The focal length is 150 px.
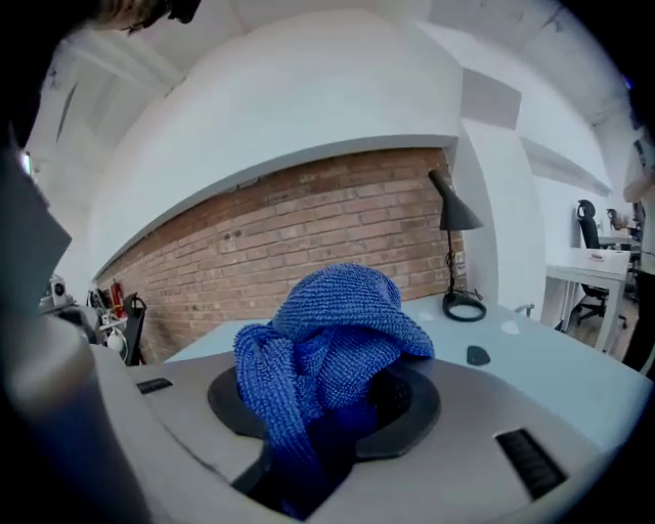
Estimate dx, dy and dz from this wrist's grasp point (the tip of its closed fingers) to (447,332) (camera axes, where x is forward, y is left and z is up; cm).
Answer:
(24.5, -34.7, -14.9)

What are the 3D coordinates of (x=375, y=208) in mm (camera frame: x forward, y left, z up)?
(623, -200, 225)

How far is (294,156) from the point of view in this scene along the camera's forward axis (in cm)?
53.3

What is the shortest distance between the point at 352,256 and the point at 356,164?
41.0 centimetres

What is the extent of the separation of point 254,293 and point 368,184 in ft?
2.43

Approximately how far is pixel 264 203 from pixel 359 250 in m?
0.49

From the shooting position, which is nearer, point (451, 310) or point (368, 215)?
point (451, 310)

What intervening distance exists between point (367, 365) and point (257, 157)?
0.72 meters

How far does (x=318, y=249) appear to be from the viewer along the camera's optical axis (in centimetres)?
66.5

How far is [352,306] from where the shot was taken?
6.2cm

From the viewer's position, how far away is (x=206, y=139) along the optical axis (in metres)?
0.54

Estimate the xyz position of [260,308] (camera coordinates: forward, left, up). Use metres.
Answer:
(0.724, 0.340, -0.240)

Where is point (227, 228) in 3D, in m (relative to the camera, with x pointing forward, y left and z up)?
(0.712, 0.520, 0.168)

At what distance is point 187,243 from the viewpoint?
75.2 centimetres

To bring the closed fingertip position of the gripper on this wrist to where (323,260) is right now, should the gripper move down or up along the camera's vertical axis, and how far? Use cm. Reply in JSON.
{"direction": "up", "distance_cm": 5.5}

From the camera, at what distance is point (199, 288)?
76.4cm

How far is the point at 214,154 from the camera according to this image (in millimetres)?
541

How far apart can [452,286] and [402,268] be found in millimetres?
219

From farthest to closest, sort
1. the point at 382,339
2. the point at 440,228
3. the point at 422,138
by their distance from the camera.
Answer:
1. the point at 422,138
2. the point at 440,228
3. the point at 382,339

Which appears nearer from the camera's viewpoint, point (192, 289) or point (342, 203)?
point (342, 203)

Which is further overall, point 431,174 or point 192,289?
point 192,289

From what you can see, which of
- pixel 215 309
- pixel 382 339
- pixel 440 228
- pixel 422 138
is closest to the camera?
pixel 382 339

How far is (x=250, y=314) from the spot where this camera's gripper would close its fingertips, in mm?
778

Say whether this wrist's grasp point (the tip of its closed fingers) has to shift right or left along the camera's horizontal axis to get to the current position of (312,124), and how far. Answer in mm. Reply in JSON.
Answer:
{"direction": "left", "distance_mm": 53}

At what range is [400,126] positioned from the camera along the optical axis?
1.480 feet

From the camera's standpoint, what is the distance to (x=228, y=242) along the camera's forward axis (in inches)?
28.23

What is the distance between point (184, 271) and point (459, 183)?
1.58m
